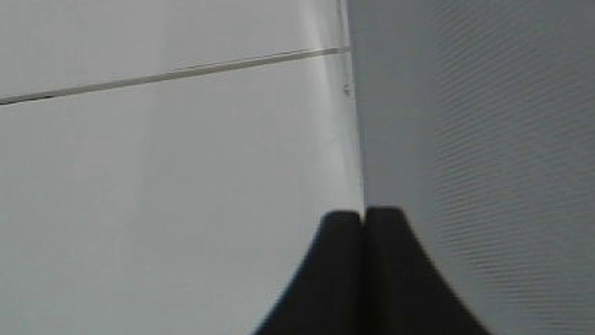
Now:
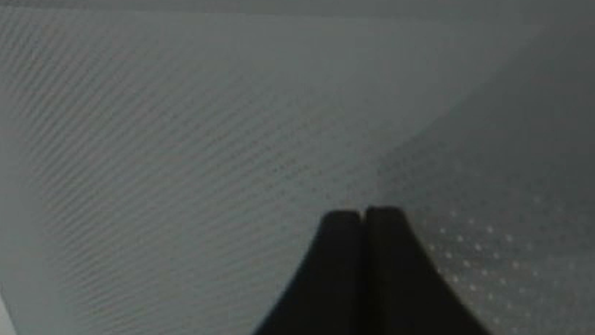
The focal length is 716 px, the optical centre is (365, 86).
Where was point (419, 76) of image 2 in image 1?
out of view
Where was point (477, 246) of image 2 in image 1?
out of view
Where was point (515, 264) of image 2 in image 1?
out of view
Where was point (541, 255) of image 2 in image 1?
out of view
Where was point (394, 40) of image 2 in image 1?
out of view
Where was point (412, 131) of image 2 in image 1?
out of view
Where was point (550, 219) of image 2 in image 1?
out of view
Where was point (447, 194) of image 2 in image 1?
out of view
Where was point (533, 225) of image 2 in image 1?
out of view
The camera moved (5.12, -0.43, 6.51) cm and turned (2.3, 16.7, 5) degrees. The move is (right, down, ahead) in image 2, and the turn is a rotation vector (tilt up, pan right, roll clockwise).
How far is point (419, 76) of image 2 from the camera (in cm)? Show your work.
Match in image 1: out of view, so can't triangulate
Depth ≈ 10.9 cm
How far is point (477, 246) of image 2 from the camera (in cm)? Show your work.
Match in image 1: out of view, so can't triangulate
Depth ≈ 12.0 cm
